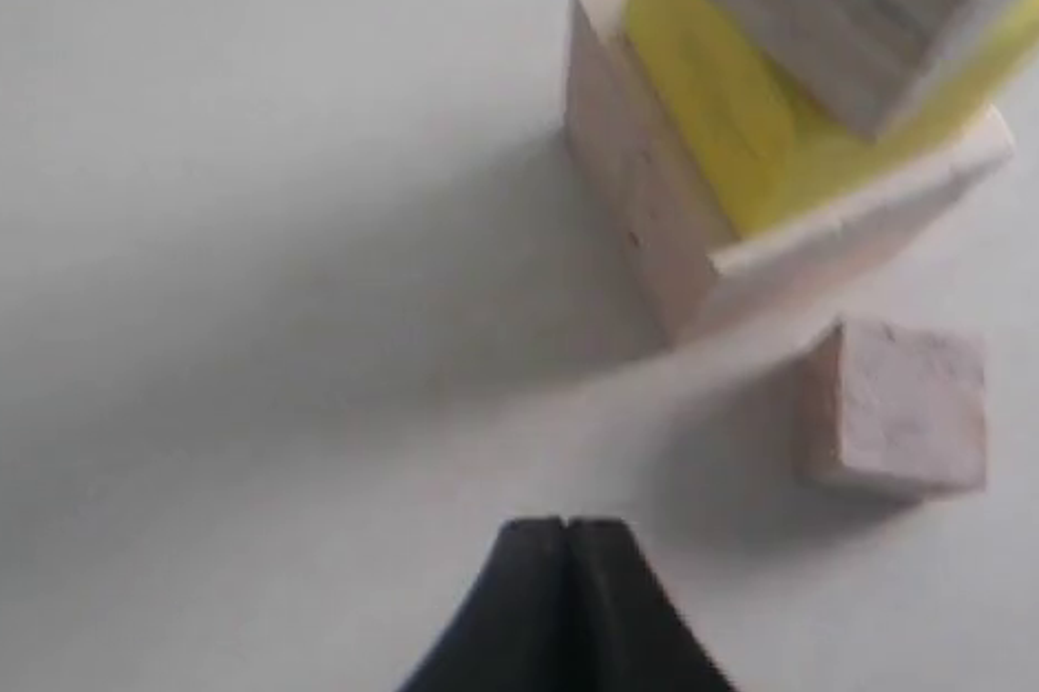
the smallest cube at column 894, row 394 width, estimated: 47 mm.
